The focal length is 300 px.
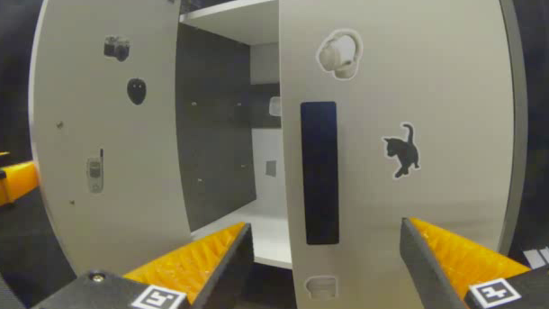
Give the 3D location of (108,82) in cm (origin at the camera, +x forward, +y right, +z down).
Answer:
(33.0, -22.6, -9.5)

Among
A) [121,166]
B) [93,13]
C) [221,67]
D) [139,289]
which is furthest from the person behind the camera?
[221,67]

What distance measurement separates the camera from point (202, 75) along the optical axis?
50.6cm

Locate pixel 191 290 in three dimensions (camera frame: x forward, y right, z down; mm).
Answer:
(95, -33, 59)

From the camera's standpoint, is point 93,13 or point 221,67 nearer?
point 93,13

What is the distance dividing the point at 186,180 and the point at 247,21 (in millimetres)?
332

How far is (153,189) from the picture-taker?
0.42m

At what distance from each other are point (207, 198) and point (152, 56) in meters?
0.31

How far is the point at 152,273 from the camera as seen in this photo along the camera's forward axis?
0.345 ft

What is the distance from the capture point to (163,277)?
0.10m

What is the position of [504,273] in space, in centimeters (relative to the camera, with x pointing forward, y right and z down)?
(7.6, 8.3, 5.8)

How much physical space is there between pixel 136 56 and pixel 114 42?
4.4 cm

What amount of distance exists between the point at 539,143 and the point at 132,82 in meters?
0.82

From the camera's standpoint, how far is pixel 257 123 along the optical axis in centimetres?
68.2

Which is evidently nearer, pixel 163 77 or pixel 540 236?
pixel 163 77

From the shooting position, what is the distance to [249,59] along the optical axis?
64.5cm

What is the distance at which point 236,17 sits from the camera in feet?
1.41

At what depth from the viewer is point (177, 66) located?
443 mm

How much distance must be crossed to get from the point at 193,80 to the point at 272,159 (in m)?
0.30

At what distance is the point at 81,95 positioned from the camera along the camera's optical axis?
0.30 m

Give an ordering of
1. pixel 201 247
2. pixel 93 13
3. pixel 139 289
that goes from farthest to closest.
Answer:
pixel 93 13, pixel 201 247, pixel 139 289

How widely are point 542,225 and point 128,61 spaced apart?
3.204 feet

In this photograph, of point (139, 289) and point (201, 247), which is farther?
point (201, 247)
